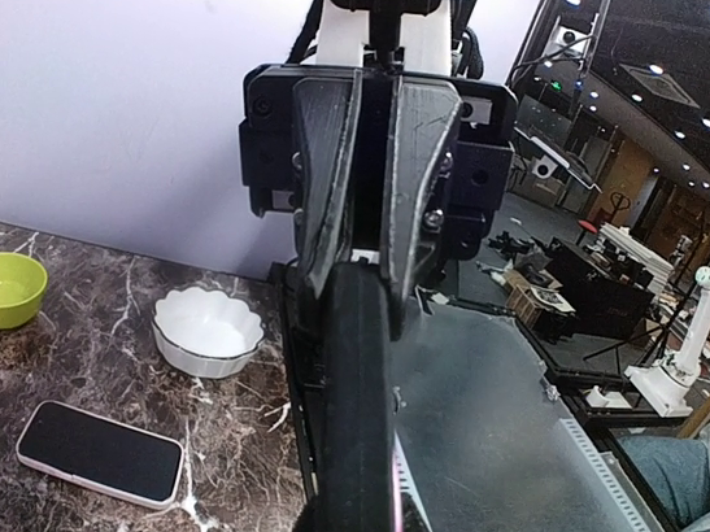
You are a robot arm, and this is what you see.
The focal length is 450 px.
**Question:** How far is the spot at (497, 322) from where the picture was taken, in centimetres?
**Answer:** 92.7 cm

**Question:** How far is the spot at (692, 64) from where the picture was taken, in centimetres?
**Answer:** 320.4 cm

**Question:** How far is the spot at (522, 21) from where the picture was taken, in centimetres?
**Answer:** 65.9 cm

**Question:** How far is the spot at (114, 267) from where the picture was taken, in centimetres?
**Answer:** 59.1 cm

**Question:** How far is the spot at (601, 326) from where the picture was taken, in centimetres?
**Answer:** 317.2 cm

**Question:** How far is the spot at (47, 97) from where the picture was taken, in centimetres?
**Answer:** 55.7 cm

